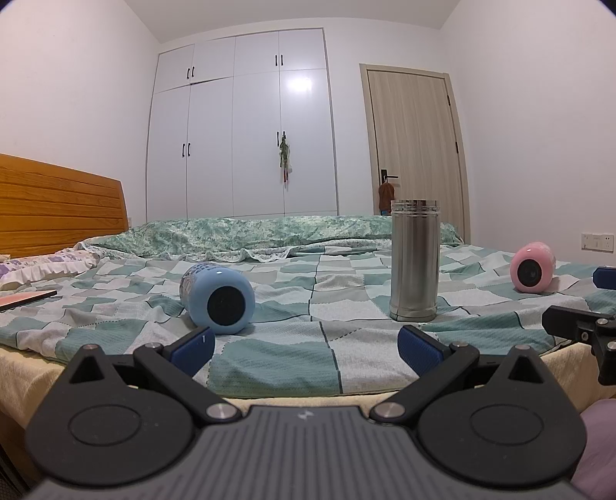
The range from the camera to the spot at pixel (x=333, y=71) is 216 centimetres.
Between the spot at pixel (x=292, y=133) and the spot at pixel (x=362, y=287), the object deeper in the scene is the spot at pixel (x=292, y=133).
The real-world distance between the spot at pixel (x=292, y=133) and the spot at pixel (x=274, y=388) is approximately 230 centimetres.
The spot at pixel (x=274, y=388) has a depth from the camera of 19 centimetres.
